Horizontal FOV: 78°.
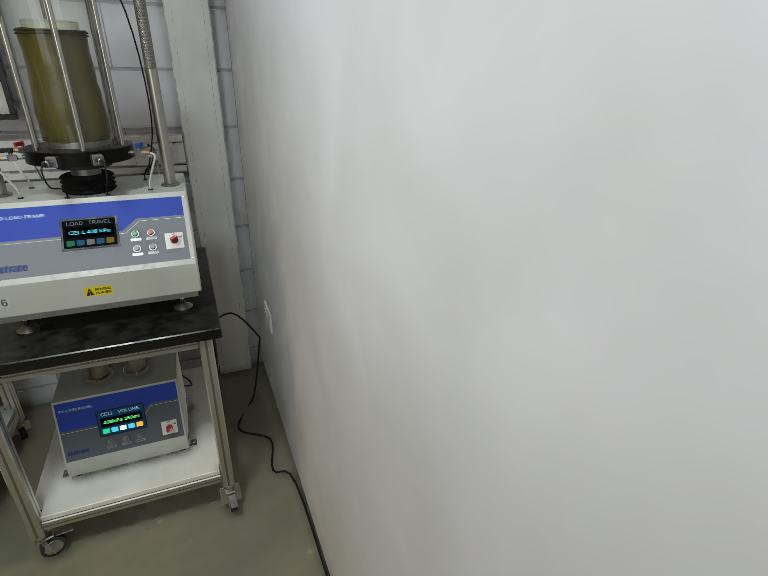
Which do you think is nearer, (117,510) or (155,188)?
(155,188)

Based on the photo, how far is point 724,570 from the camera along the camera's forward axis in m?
0.259

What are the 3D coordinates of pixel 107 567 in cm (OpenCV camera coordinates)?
(-89.1, 90.0, 153.8)

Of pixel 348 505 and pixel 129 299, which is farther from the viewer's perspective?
pixel 129 299

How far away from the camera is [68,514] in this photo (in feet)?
4.984

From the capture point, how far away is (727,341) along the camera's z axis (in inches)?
9.44

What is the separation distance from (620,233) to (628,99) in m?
0.077

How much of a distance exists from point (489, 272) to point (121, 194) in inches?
53.64

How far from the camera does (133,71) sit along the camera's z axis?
6.134ft

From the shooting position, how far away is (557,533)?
15.45 inches

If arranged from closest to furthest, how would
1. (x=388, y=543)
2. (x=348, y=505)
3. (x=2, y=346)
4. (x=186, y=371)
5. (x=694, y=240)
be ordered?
(x=694, y=240)
(x=388, y=543)
(x=348, y=505)
(x=2, y=346)
(x=186, y=371)

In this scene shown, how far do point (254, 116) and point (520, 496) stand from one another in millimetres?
1507

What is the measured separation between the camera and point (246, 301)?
7.993 ft

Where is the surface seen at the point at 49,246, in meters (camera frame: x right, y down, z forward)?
(-0.931, -0.115, 1.329)

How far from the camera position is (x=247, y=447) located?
2.027 metres

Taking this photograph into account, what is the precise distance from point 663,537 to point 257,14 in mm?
1431

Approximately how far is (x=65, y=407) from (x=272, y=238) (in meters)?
0.868

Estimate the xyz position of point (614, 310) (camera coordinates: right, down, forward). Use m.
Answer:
(0.147, 0.014, 0.304)

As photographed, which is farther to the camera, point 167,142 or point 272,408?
point 272,408

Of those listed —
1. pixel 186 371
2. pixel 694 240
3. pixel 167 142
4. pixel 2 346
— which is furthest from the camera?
pixel 186 371

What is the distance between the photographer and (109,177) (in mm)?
1452

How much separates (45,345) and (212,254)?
95.8 cm

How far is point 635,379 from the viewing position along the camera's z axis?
29.6cm
